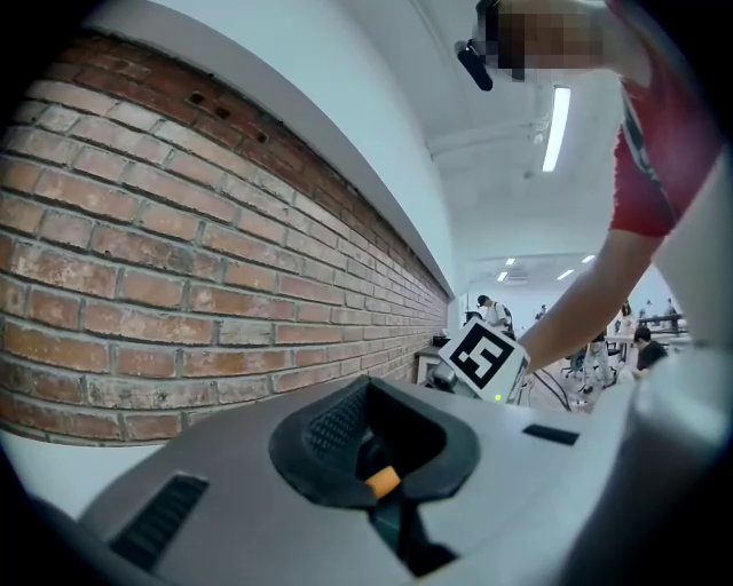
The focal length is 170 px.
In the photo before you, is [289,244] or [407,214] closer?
[289,244]

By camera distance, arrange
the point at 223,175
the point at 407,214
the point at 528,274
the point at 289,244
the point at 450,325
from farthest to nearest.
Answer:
1. the point at 528,274
2. the point at 450,325
3. the point at 407,214
4. the point at 289,244
5. the point at 223,175

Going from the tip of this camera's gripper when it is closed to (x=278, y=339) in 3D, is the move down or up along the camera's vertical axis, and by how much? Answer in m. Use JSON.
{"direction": "down", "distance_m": 0.057}

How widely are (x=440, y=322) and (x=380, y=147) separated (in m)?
2.240

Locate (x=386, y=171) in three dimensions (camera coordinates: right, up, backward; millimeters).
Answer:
(72, 465, -580)

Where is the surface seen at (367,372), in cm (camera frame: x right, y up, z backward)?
(-0.3, -34.2, -69.9)

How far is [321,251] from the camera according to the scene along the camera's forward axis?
49.7 cm

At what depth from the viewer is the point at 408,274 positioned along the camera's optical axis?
1163mm

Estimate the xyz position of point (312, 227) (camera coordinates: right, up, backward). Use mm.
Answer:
(-160, 189, -467)

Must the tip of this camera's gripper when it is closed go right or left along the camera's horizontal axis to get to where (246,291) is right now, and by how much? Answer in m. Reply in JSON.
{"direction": "left", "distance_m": 0.258}

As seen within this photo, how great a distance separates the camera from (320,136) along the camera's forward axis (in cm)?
37.4

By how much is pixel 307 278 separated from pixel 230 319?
21.8 centimetres

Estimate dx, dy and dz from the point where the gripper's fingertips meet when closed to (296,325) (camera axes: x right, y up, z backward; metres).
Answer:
(-0.190, -0.031, -0.307)

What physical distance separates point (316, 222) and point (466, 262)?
10.456ft

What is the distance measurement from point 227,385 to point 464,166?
308.3cm

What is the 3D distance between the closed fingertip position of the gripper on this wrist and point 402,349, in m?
1.019

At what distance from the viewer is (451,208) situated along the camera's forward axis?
9.590 feet

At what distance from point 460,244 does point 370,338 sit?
3046 millimetres

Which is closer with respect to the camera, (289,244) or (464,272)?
(289,244)

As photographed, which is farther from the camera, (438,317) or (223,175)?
(438,317)

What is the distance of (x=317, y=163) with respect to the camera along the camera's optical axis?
0.473 m

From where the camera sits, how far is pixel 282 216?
385mm

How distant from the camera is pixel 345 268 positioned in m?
0.593

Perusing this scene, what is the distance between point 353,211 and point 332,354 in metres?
0.529

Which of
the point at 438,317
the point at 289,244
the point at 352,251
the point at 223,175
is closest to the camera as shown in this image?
the point at 223,175

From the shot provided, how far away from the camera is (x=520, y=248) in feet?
7.937

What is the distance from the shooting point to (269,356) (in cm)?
35.1
